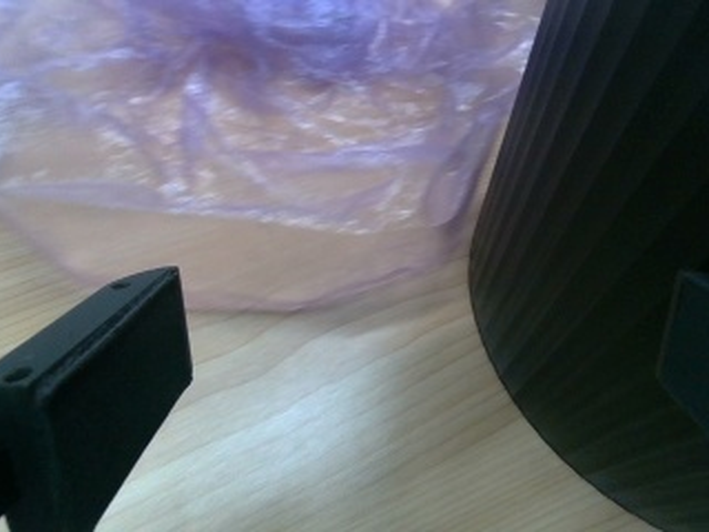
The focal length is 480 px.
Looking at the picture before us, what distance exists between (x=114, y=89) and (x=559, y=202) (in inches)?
9.95

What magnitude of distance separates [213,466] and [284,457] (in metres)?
0.02

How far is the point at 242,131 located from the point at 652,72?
21.1 cm

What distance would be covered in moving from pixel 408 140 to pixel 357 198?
0.05 metres

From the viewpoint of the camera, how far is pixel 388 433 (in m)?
0.17

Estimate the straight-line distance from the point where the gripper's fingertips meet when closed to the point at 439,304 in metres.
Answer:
0.09

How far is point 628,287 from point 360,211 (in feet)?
0.48

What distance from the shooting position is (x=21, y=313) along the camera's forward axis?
0.19 meters

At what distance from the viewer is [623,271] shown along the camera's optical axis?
0.10 metres

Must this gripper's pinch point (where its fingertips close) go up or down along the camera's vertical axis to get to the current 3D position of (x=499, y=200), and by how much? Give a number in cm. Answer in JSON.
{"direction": "up", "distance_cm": 3.0}

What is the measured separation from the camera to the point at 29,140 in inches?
9.64

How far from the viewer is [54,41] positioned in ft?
0.95

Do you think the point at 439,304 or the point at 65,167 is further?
the point at 65,167

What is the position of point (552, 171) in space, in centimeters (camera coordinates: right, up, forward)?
(4.7, 2.2, 11.0)

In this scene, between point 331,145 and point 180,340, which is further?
point 331,145

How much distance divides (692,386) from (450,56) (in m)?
0.27

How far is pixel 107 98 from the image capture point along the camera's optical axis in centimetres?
26.5

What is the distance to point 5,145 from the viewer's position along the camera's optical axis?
242mm

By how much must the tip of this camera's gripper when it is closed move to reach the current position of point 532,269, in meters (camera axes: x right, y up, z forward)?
(0.037, 0.006, 0.027)

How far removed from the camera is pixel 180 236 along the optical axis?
216 mm

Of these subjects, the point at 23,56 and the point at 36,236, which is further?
the point at 23,56

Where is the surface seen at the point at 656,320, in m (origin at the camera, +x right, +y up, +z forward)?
(0.061, -0.011, 0.093)

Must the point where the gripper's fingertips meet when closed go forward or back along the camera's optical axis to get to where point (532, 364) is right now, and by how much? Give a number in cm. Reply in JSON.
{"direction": "forward", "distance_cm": 4.5}

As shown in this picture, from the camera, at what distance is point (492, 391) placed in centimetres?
18.2

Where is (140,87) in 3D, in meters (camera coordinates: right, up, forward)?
(-0.117, 0.098, 0.271)

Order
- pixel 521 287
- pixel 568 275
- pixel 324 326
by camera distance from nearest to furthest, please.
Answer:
pixel 568 275, pixel 521 287, pixel 324 326

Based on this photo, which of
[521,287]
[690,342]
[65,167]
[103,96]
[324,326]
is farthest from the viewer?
[103,96]
